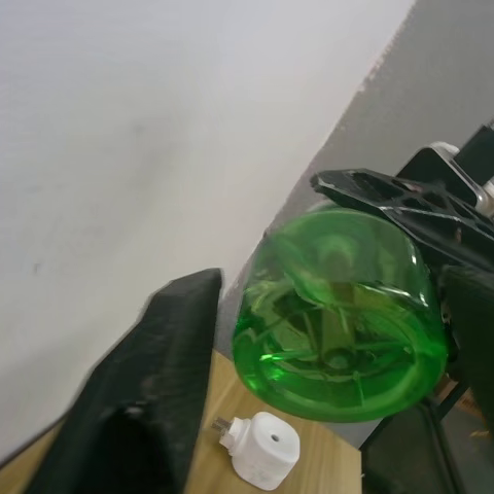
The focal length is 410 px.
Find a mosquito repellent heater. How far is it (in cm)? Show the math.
Location: (265, 449)
Edges: (231, 461), (292, 430)
Apparent size = √((292 − 231)² + (461 − 430)²) = 68 px
Physical size ≈ 6.6 cm
Distance = focal length × physical size / apparent size = 410 × 6.6 / 68 = 39.8 cm
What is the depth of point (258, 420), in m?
0.389
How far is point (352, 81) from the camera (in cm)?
56.1
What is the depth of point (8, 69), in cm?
12.5
